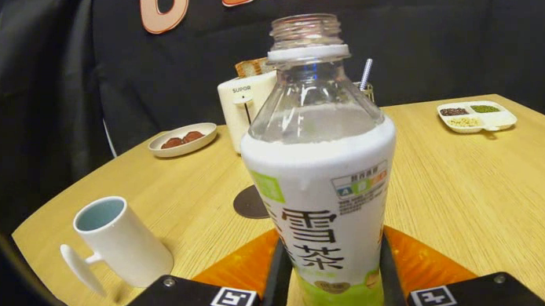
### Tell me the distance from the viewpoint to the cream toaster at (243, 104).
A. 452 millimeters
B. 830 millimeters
A. 452 millimeters

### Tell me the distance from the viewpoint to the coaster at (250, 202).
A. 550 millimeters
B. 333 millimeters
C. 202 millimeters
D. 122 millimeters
B. 333 millimeters

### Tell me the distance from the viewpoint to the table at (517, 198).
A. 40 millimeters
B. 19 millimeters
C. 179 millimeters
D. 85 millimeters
C. 179 millimeters

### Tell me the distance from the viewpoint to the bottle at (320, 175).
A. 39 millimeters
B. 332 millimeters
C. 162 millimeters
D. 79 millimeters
D. 79 millimeters

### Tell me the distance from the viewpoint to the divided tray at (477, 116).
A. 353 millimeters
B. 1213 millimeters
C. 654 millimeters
A. 353 millimeters

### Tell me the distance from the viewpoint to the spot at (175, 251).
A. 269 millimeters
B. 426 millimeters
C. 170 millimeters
A. 269 millimeters

